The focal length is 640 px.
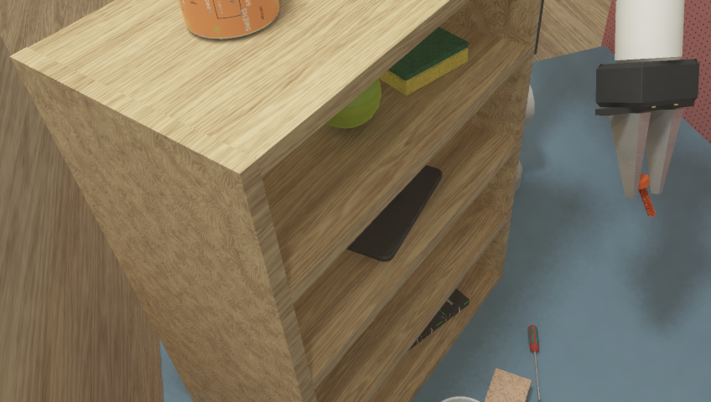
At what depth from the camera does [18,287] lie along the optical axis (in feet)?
2.827

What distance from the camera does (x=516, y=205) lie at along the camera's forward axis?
1.075 m

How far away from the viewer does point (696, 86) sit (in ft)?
2.098

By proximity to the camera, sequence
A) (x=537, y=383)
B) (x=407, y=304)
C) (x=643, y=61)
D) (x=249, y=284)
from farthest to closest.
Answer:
1. (x=537, y=383)
2. (x=407, y=304)
3. (x=643, y=61)
4. (x=249, y=284)

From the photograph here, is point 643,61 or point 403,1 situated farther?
point 643,61

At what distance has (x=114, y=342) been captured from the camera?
124.5 cm

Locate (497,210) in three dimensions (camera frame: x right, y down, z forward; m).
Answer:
(0.192, 0.013, 0.867)

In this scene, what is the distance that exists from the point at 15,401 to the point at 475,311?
0.610m

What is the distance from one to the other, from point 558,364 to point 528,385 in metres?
0.069

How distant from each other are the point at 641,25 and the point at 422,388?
517 millimetres

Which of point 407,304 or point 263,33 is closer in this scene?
point 263,33

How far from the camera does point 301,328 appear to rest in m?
0.605

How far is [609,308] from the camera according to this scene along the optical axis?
919 millimetres

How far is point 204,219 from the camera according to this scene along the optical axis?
446 mm

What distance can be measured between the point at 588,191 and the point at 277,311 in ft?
2.528

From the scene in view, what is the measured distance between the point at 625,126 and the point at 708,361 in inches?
16.13

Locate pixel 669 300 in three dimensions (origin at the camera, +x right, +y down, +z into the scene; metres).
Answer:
(0.452, 0.143, 0.922)

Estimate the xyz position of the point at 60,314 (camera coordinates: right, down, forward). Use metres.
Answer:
(-0.458, 0.176, 0.995)

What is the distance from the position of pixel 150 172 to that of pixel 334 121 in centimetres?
18.3

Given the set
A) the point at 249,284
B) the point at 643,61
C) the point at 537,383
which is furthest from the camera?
the point at 537,383

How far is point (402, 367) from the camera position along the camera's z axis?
2.828 feet

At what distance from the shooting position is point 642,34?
2.003ft

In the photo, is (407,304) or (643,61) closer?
(643,61)
